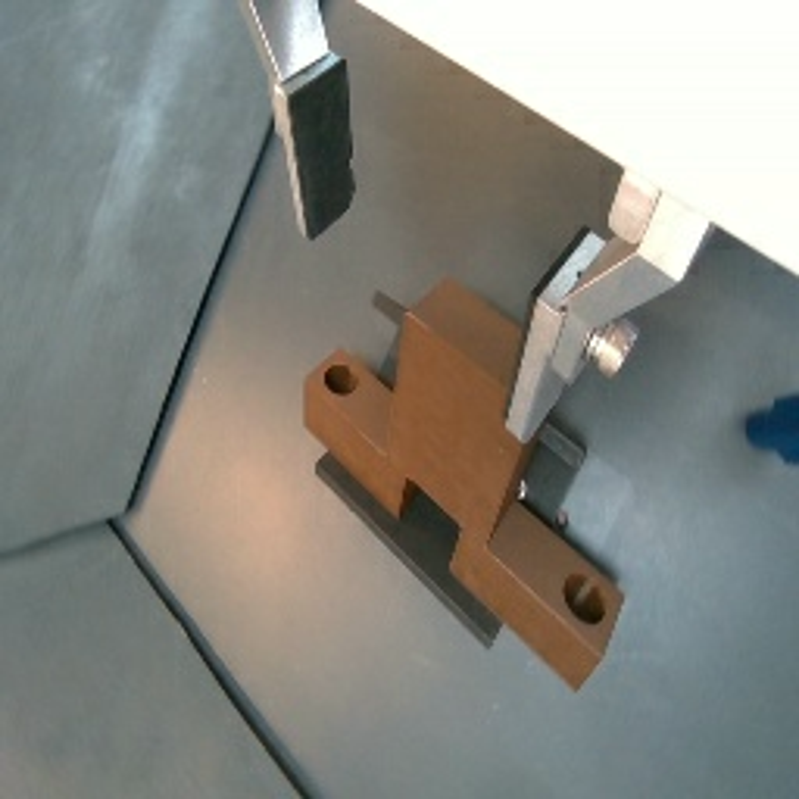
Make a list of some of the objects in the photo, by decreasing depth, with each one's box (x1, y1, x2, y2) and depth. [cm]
1. brown plastic block: [303, 350, 412, 518], 26.4 cm
2. brown plastic block: [449, 502, 624, 690], 22.0 cm
3. brown plastic block: [390, 281, 531, 537], 21.3 cm
4. blue object: [746, 396, 799, 465], 18.1 cm

